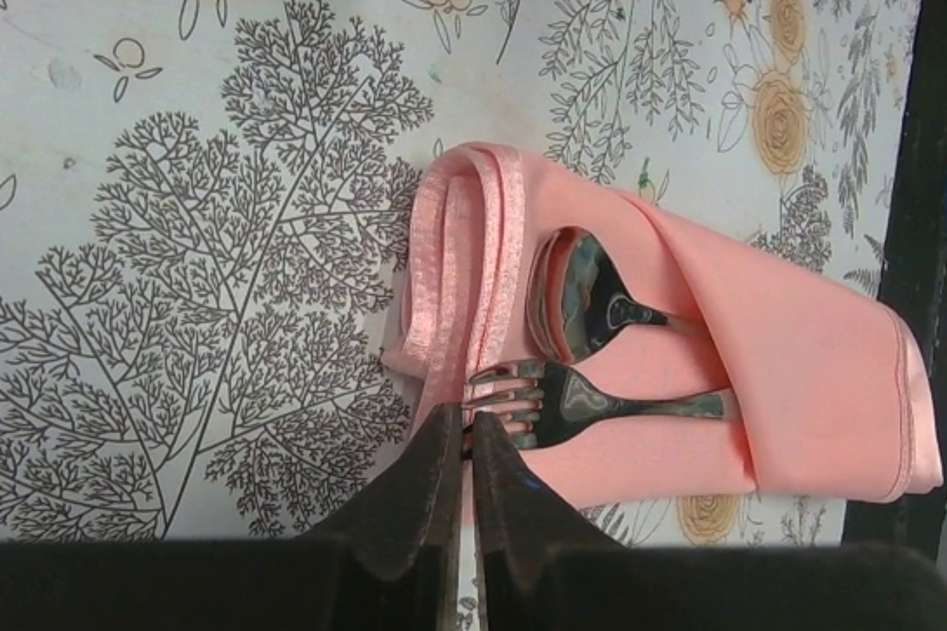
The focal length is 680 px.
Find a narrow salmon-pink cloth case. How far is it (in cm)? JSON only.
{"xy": [824, 371], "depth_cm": 25.0}
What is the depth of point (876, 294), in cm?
32.8
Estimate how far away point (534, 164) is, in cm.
16.8
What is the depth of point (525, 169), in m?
0.163
